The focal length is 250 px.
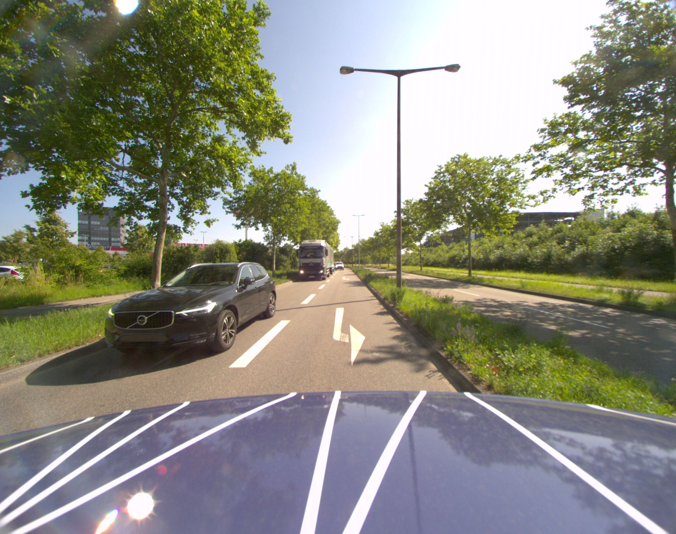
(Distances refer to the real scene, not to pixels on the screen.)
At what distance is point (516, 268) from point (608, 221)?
9948mm

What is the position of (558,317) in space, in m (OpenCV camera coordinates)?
(6.95, 1.58, 7.98)

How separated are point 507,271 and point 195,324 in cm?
3687

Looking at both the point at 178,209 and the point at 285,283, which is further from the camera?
the point at 285,283

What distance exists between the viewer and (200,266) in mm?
24347

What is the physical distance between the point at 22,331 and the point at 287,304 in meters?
6.93

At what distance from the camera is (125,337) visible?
3.88 metres

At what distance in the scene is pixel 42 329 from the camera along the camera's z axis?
210 inches

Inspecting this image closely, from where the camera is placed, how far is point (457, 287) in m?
17.0

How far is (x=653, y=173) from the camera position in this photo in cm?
914

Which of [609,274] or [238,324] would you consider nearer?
[238,324]

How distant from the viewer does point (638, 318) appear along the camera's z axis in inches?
303

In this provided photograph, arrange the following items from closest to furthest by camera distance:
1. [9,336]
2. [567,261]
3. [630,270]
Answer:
[9,336], [630,270], [567,261]

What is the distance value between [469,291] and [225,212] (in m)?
19.8

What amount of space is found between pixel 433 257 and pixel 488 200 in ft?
158

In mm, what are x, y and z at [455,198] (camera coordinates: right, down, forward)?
(9873, -5739, 21244)

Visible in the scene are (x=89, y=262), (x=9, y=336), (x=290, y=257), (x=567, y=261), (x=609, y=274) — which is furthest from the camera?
(x=290, y=257)

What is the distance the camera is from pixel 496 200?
72.5ft

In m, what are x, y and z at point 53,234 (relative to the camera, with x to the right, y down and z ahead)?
(-20.98, -2.35, 18.51)

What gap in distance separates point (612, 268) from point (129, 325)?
3016 centimetres

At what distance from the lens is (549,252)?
94.6 feet

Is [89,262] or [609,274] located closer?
[89,262]

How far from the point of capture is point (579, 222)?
99.9 feet
